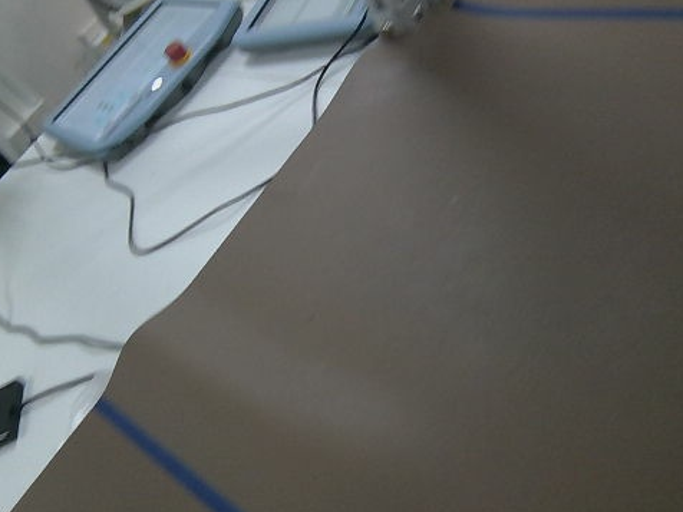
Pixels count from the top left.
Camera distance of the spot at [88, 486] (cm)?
37.5 cm.
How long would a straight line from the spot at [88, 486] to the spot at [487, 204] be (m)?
0.274 m.
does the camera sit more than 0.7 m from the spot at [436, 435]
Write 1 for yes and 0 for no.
0
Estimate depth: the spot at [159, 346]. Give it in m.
0.409 m.
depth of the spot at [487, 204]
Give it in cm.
34.1 cm.
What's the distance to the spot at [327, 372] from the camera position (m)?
0.336 m.
